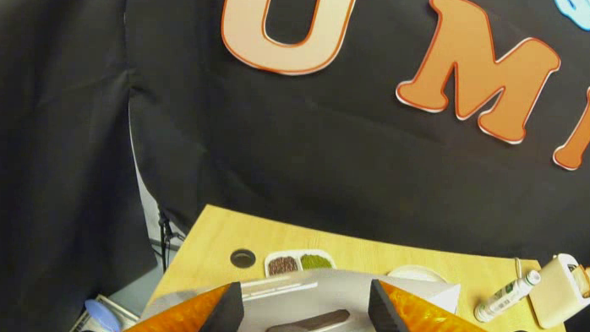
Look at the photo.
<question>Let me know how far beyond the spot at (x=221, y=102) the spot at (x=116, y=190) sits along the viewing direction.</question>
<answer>5.1 in.</answer>
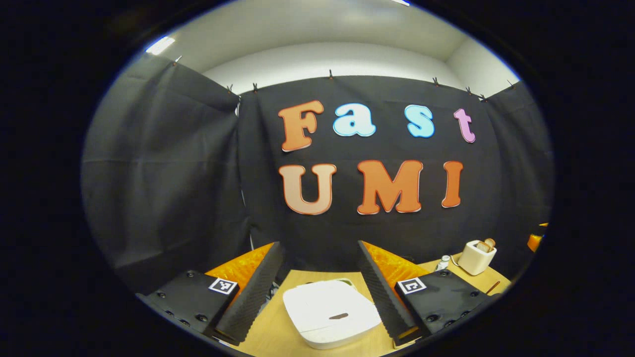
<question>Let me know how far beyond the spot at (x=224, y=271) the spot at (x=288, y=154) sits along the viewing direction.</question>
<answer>29.8 in.</answer>
